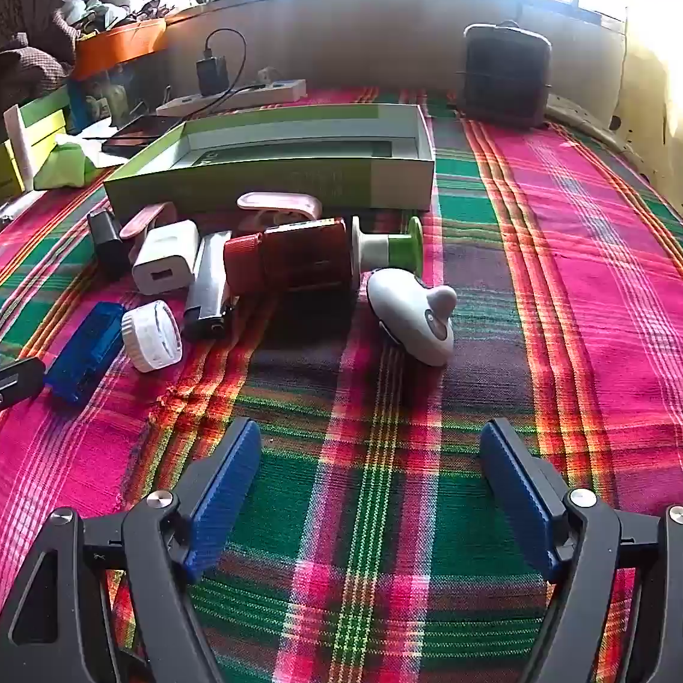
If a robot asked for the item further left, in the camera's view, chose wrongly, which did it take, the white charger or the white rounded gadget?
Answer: The white rounded gadget.
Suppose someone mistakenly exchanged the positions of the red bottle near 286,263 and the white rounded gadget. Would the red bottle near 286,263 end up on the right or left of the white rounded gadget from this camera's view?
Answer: Right.
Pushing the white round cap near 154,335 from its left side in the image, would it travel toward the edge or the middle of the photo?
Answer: The middle.
